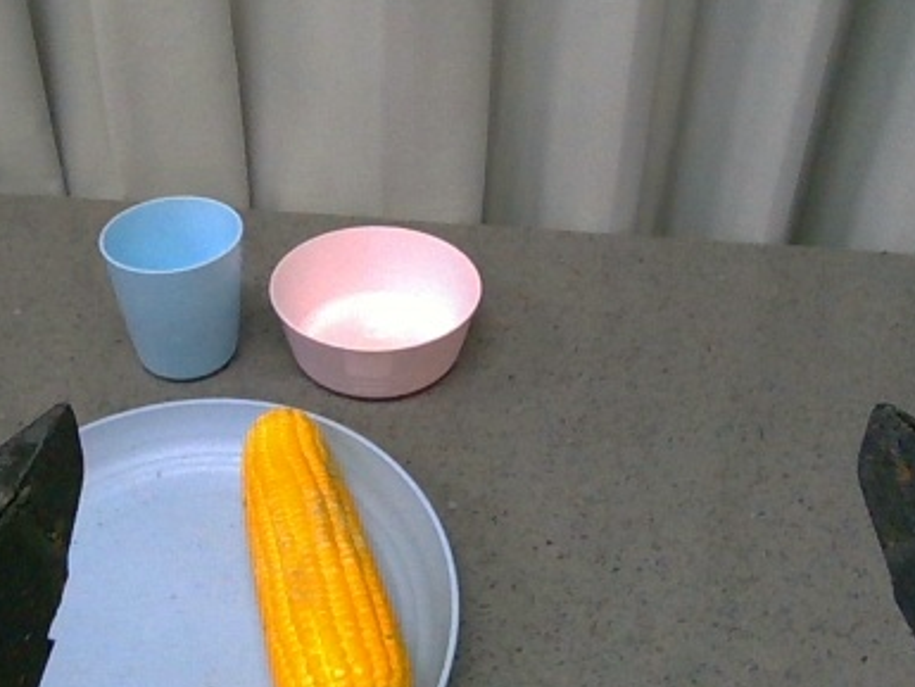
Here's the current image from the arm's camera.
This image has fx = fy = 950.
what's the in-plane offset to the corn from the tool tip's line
Left by 2.1 cm / down by 23.3 cm
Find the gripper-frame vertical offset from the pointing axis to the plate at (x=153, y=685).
Down by 27.9 cm
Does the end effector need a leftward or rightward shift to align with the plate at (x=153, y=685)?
Left
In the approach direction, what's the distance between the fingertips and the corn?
13.5 cm
